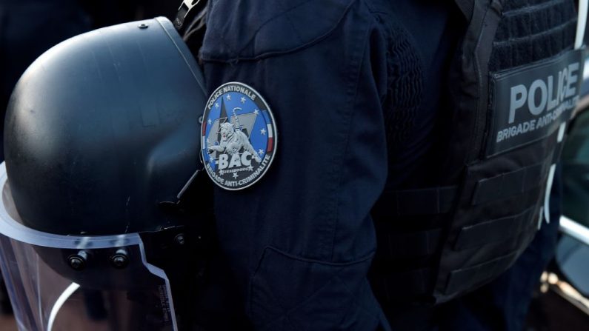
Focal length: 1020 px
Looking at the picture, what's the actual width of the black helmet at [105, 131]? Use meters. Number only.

0.230

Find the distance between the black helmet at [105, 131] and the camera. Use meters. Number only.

0.948

